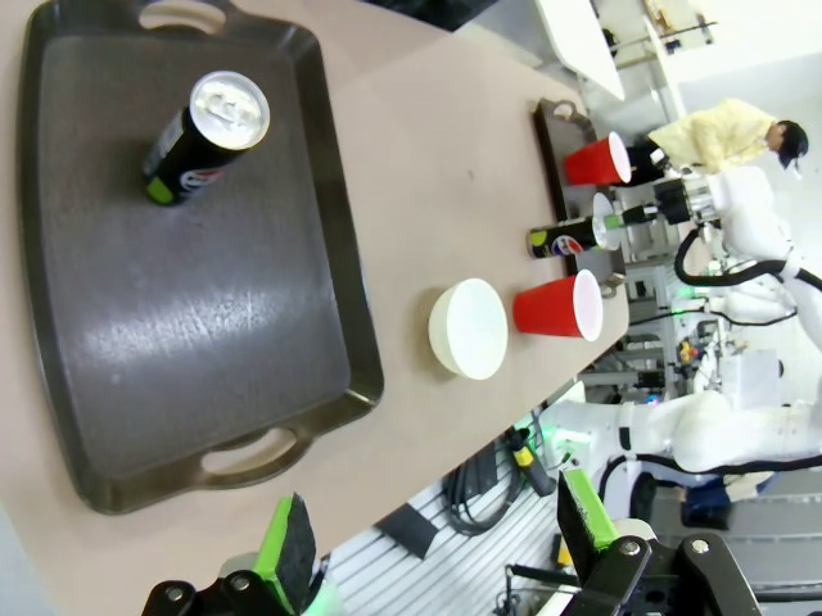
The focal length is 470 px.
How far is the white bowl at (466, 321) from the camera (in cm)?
54.8
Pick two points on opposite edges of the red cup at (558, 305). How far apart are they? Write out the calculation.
Physical size: about 8.1 cm
Opposite edges: (555, 335), (562, 279)
Apparent size = sqrt((562 - 555)^2 + (335 - 279)^2) = 56 px
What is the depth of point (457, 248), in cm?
61.3
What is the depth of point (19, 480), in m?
0.230
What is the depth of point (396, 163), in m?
0.549
